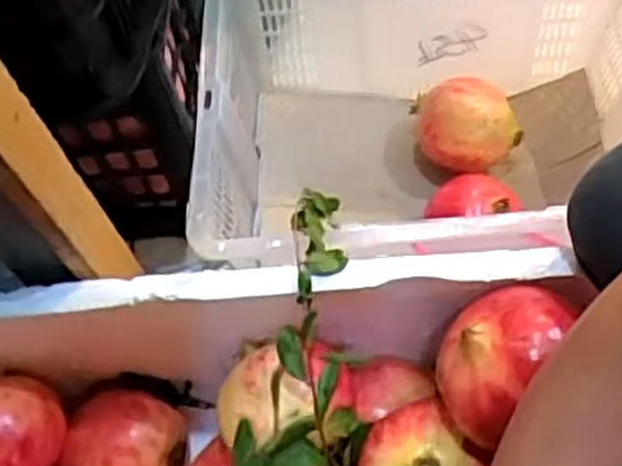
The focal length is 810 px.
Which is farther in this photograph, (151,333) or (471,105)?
(471,105)

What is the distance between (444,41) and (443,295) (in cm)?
36.2

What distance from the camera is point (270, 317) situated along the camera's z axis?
1.966 ft

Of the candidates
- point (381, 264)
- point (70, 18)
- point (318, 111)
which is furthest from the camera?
point (318, 111)

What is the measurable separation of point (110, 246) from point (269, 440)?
0.644 ft

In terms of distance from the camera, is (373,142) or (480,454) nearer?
(480,454)

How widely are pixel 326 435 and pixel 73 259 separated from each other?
20.7 cm

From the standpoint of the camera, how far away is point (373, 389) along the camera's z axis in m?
0.649

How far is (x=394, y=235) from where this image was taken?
63.7 centimetres

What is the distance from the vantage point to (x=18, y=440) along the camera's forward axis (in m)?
0.625

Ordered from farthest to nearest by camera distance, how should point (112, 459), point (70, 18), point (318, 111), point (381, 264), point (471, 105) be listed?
point (318, 111) > point (471, 105) > point (112, 459) > point (381, 264) > point (70, 18)

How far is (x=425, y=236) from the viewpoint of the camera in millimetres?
634

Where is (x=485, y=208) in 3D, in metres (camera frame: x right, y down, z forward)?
(0.164, -0.022, 0.750)

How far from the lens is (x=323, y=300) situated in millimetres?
566

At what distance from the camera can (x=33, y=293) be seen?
1.940 ft

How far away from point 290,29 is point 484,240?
0.326m

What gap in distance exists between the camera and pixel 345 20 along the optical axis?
2.656 ft

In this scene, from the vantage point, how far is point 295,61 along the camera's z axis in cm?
86.3

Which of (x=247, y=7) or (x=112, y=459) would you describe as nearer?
(x=112, y=459)

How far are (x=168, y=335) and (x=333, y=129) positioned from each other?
0.385m

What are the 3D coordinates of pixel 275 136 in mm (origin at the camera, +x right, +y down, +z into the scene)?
(-39, -112, 943)

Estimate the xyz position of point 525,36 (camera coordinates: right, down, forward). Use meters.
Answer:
(0.226, -0.208, 0.820)

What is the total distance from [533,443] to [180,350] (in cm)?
33.2
